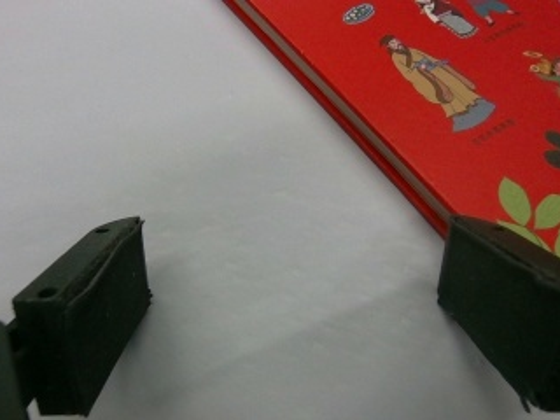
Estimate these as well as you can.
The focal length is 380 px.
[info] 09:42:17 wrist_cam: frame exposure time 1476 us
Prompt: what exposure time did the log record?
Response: the log recorded an exposure time of 1476 us.

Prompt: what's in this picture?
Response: a red book with illustrated figures and green leaves on its cover lies on a pale surface, with two black gripper fingers in the foreground.

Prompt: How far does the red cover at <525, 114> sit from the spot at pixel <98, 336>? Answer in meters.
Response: 0.13

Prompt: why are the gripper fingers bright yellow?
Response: they're not, they're black

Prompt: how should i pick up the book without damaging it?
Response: grip it gently by the edge, keeping it closed

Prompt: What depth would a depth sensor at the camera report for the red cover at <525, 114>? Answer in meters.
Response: 0.12

